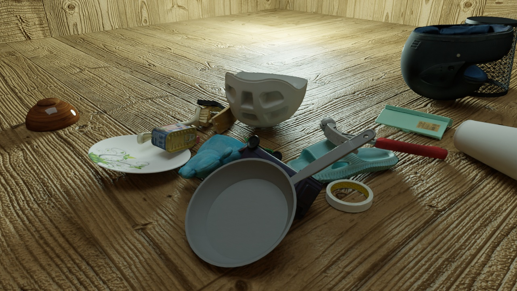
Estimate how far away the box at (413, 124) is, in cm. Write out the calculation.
Edge pixels: (380, 113), (446, 129)
True size: about 19.8 cm
Apparent size = sqrt((446 - 380)^2 + (129 - 113)^2) = 68 px
Focal length: about 370 px
Distance from the camera = focal length * true size / apparent size = 370 * 19.8 / 68 = 107.7 cm
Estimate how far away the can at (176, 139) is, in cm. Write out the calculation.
Edge pixels: (151, 142), (197, 133)
True size: about 11.5 cm
Apparent size = sqrt((197 - 151)^2 + (142 - 133)^2) = 47 px
Distance from the camera = focal length * true size / apparent size = 370 * 11.5 / 47 = 90.5 cm
